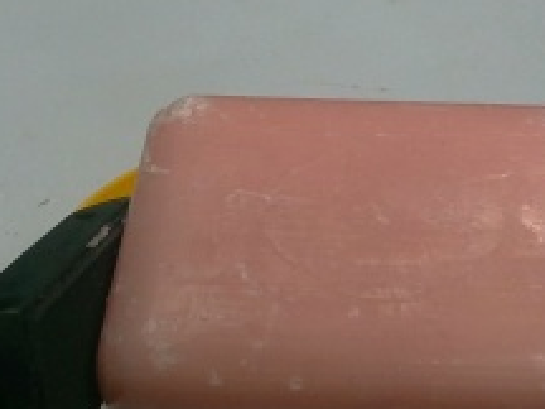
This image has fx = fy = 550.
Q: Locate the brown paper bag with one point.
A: I don't see the brown paper bag anywhere in the frame.
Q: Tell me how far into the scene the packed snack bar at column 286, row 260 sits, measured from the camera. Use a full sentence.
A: There isn't a packed snack bar in this view.
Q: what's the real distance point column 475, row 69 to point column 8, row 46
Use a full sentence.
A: From point column 475, row 69 to point column 8, row 46 it is 23 cm.
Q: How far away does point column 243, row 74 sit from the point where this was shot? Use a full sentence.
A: Measured from the camera, point column 243, row 74 is 27 cm away.
